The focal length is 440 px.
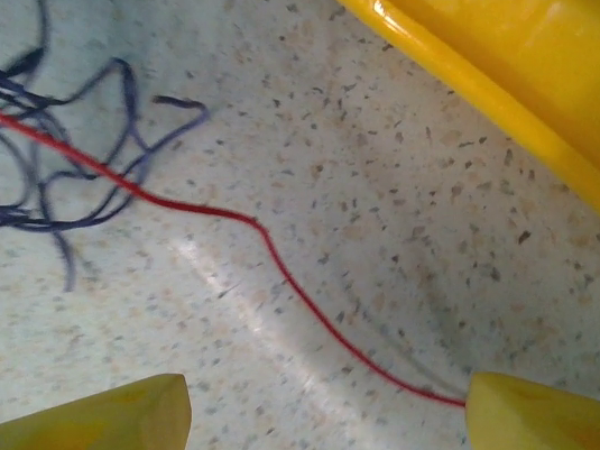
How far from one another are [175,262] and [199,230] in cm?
1.4

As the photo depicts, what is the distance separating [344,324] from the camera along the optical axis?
0.408 feet

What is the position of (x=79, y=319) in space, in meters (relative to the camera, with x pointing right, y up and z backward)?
(-0.078, -0.033, -0.158)

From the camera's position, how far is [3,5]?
16.2 centimetres

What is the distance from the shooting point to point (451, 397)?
0.377 feet

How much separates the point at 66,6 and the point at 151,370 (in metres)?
0.127

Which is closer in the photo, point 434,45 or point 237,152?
point 434,45

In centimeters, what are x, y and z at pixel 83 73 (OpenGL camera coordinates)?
(-7.3, 5.1, -15.1)

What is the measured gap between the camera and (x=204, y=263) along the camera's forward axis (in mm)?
139

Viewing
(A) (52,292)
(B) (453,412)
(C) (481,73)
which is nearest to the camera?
(C) (481,73)

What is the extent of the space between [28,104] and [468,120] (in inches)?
5.80

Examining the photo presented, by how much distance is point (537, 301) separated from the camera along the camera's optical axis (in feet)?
0.349

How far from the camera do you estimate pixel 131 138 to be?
0.479 feet

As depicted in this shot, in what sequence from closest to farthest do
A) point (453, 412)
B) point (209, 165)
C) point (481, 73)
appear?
1. point (481, 73)
2. point (453, 412)
3. point (209, 165)

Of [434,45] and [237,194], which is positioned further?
[237,194]

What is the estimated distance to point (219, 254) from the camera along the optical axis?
137 millimetres

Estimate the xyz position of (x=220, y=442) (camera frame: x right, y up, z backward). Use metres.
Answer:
(-0.026, -0.070, -0.140)

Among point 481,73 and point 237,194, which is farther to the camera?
point 237,194

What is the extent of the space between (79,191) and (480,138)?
5.14 inches

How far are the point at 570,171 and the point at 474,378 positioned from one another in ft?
0.146

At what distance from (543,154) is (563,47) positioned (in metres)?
0.019

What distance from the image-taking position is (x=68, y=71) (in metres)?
0.154

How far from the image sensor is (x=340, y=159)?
122 mm
